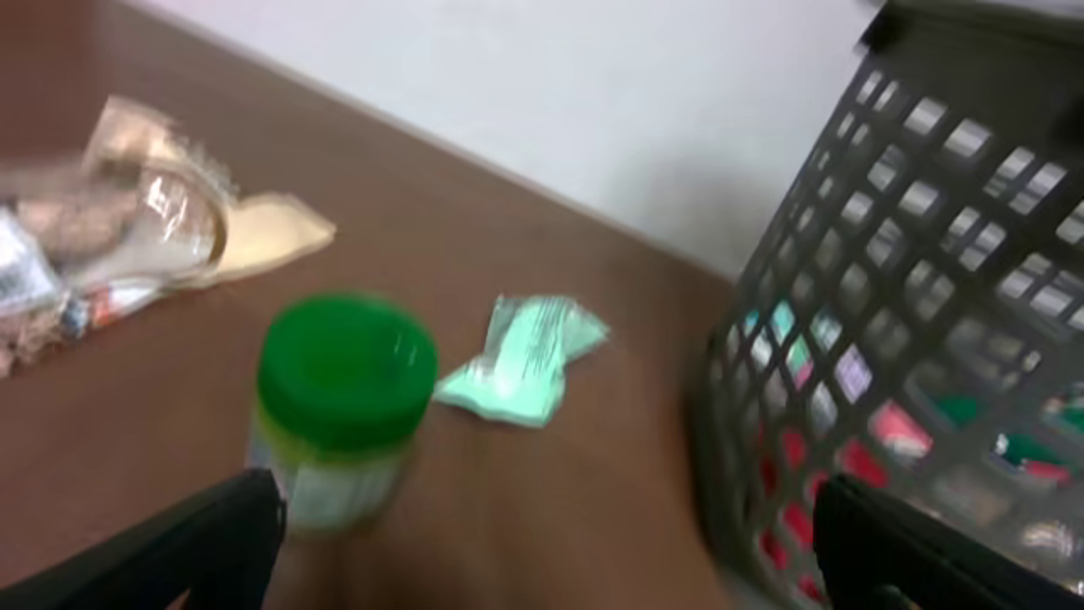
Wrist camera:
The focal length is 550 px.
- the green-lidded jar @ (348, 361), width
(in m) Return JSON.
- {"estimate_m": 0.06}
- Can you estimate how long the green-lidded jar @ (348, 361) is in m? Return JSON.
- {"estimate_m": 0.10}
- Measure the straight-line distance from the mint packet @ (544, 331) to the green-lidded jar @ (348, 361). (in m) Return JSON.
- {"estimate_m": 0.14}
